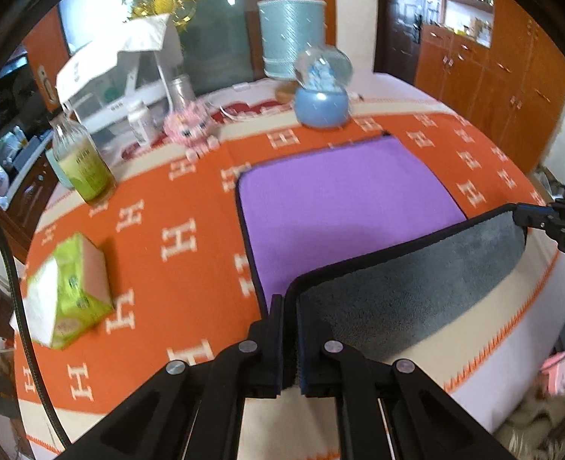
Which of the two, the surface at [323, 341] or the surface at [379, 56], is further from the camera?

surface at [379, 56]

the surface at [319, 137] or the surface at [309, 375] nearer to camera

surface at [309, 375]

which is nearer, the surface at [266, 55] or the surface at [408, 373]

surface at [408, 373]

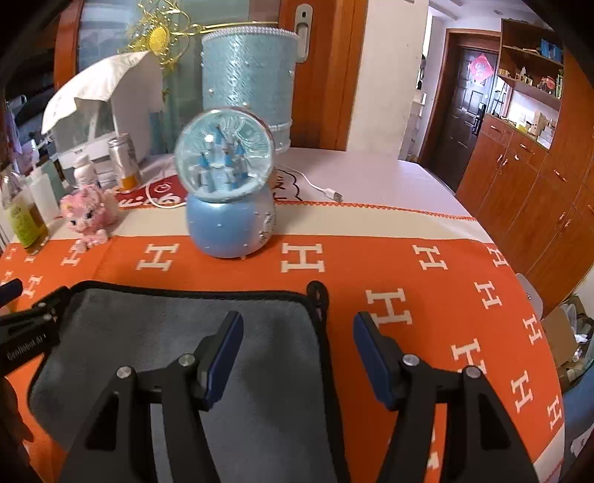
Which of the two, the surface at [311, 320] or the surface at [455, 96], is further from the camera?

surface at [455, 96]

the surface at [201, 150] or the surface at [383, 350] nearer to camera

surface at [383, 350]

which is nearer, the surface at [406, 87] or the surface at [383, 307]

surface at [383, 307]

